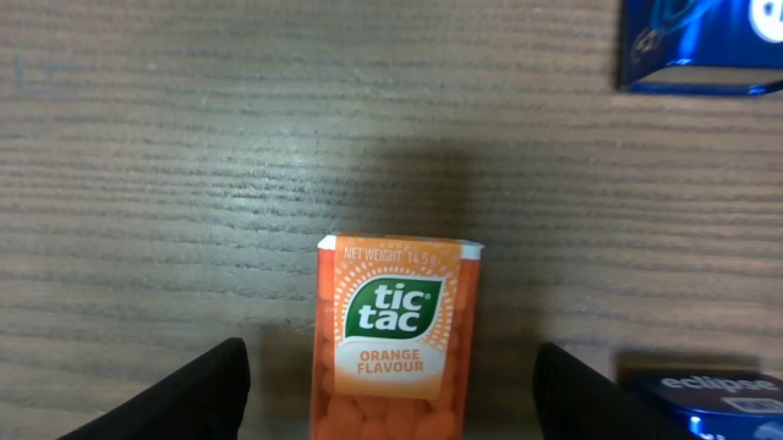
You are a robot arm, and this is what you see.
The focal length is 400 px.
To center the orange box at pixel 398,355 on the gripper's axis, what sideways and vertical motion is required, in centimeters? No need to be exact. Return JSON. Use signs: + is right and up.
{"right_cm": 0, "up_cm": 2}
